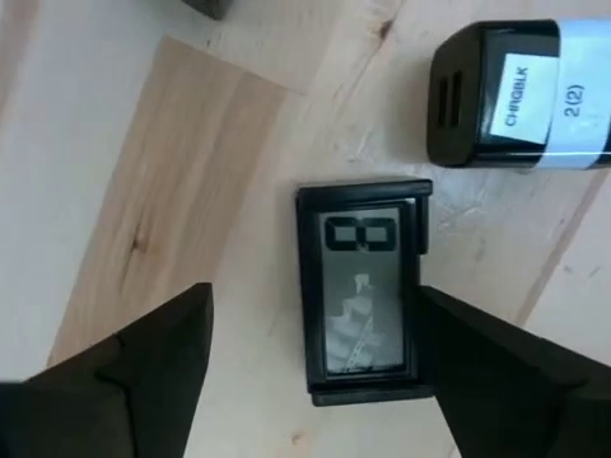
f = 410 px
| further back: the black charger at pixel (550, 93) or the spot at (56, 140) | spot at (56, 140) |
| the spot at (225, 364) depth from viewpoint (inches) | 5.1 |
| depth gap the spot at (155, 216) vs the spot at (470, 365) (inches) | 1.5 |
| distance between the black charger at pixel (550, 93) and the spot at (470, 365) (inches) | 2.3 |
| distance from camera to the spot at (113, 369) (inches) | 2.4 |
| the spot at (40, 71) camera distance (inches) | 4.4 |
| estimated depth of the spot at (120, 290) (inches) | 4.8 |
